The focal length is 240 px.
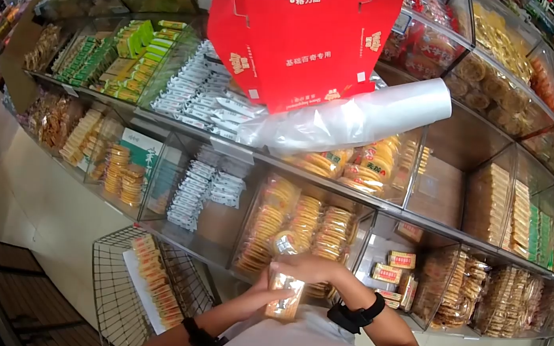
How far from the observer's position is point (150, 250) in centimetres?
81.1

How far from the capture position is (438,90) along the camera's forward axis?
0.350 metres

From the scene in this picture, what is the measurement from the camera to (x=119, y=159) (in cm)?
71.6

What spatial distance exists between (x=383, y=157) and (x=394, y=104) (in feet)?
0.431

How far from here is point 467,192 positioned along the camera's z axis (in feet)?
1.896

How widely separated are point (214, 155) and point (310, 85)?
510mm

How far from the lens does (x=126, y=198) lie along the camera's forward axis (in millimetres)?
706

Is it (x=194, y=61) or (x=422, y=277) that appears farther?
(x=422, y=277)

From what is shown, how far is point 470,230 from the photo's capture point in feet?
1.695

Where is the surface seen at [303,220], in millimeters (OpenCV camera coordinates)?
(73, 129, 655)

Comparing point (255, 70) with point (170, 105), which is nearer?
point (255, 70)

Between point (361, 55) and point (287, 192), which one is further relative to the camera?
point (287, 192)

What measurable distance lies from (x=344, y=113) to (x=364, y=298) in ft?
1.056

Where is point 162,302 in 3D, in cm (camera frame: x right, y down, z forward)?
(-43.7, 47.5, 74.4)

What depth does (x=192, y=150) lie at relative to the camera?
0.785m

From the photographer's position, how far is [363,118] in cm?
40.8

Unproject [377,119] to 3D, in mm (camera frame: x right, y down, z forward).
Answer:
(176, -96, 397)

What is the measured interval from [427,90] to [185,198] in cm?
74.4

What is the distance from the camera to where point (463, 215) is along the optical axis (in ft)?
1.862

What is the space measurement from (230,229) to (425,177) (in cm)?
61.0

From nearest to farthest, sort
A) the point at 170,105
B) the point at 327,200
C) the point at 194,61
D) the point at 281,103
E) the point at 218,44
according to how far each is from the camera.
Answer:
the point at 218,44 < the point at 281,103 < the point at 170,105 < the point at 194,61 < the point at 327,200

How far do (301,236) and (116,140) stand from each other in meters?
0.788

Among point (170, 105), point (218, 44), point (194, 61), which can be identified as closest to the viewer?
point (218, 44)
